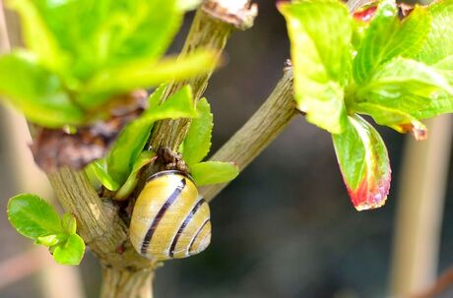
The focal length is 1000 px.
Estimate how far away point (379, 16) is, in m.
0.23
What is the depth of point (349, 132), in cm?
23.3
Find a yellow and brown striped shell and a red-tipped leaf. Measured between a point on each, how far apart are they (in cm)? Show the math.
Yellow and brown striped shell: at (169, 218), depth: about 23.9 cm
Red-tipped leaf: at (363, 163), depth: about 23.3 cm
Gap across the image: about 4.7 cm
Depth gap = 23.9 - 23.3 = 0.6 cm
Total distance = sqrt(gap across the image^2 + depth gap^2) = sqrt(4.7^2 + 0.6^2) = 4.7 cm
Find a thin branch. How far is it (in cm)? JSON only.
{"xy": [257, 131], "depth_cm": 25.2}
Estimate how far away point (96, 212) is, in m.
0.24
